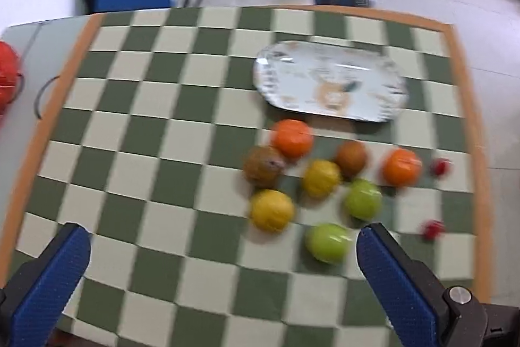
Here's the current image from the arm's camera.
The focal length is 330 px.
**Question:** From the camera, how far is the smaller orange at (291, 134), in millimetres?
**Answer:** 495 millimetres, roughly.

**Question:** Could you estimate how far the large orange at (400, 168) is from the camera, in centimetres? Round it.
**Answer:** Somewhere near 45 centimetres.

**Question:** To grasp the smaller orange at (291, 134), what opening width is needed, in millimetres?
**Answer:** It measures about 65 millimetres.

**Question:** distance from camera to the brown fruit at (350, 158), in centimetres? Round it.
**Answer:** Maybe 47 centimetres.

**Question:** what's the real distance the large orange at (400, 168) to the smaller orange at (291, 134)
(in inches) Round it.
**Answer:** My estimate is 7 inches.

